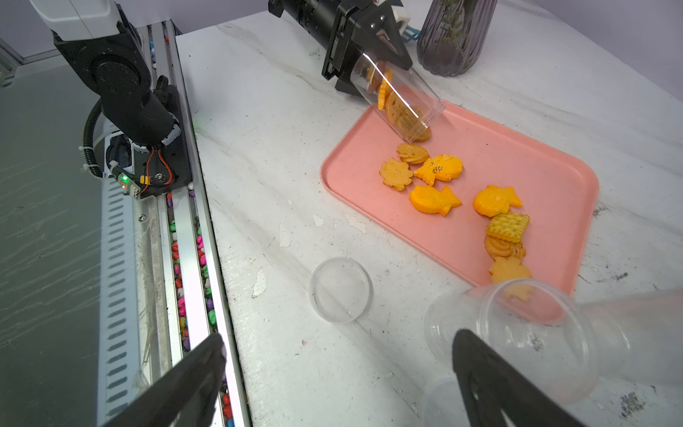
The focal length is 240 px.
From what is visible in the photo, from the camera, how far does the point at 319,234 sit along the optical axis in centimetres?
29.7

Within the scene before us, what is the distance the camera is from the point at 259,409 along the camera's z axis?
22.6 cm

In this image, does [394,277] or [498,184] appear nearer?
[394,277]

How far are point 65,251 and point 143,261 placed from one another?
110mm

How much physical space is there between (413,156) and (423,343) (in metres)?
0.207

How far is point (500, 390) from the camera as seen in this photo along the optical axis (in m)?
0.069

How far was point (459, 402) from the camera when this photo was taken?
0.732 ft

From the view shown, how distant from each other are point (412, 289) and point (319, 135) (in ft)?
0.782

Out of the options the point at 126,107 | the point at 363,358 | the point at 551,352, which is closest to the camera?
the point at 551,352

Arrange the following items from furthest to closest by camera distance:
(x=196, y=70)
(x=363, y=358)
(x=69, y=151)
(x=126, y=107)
(x=196, y=70) → (x=69, y=151) → (x=126, y=107) → (x=363, y=358)

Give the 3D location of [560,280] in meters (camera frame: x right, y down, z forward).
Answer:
(0.243, 0.074, 0.260)

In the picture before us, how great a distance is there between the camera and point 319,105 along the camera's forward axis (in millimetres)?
392

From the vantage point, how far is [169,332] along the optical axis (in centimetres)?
25.8

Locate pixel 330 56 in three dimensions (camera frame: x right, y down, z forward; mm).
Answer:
(-9, -192, 325)

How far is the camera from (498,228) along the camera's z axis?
0.265 meters

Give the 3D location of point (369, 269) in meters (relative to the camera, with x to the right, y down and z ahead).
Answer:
(0.038, 0.066, 0.277)

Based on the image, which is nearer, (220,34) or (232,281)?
(232,281)

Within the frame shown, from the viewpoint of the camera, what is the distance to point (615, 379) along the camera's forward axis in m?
0.228

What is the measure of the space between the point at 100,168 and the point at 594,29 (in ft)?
2.880

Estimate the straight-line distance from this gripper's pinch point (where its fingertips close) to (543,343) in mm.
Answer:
133

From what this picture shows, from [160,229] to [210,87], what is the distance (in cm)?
24.9

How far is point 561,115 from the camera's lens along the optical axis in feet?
1.200

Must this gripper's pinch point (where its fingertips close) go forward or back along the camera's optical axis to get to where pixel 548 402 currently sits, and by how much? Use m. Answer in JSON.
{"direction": "back", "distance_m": 0.035}

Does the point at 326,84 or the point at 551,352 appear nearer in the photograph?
the point at 551,352

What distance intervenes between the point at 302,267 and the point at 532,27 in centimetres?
60.1

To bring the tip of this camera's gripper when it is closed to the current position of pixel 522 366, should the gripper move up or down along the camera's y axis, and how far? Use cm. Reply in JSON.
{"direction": "down", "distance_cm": 3.3}

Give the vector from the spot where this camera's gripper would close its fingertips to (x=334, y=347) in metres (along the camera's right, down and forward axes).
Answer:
(-0.003, 0.082, 0.150)
